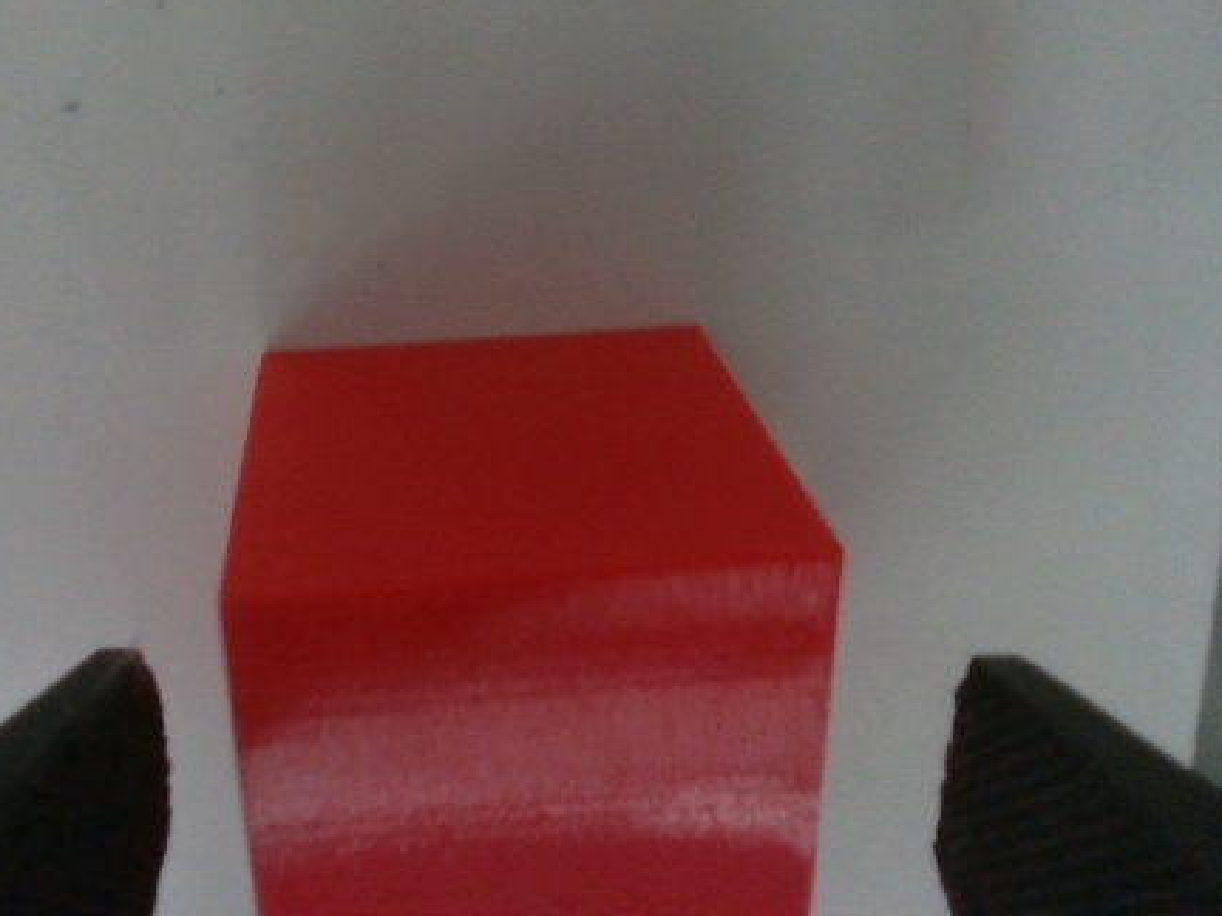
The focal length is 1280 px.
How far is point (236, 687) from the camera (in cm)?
9.8
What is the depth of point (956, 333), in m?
0.144
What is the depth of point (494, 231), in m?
0.135
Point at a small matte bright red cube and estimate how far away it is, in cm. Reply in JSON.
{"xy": [525, 619], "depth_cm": 9.8}
